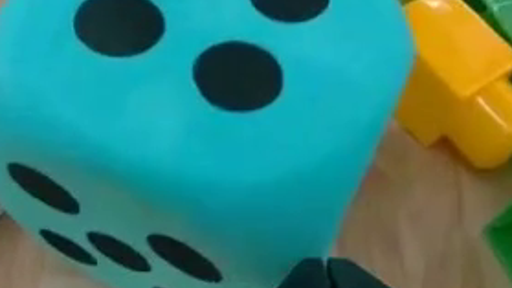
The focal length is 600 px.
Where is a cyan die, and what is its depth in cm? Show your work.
Pixel: (197, 54)
Edges: (1, 9), (359, 179)
Size in pixels = sqrt((359 - 1)^2 + (179 - 9)^2) = 396 px
True size ≈ 7.7 cm
Depth = focal length * true size / size in pixels = 600 * 7.7 / 396 = 11.7 cm
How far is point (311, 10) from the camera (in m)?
0.123
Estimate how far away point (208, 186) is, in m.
0.104
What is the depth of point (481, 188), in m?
0.205
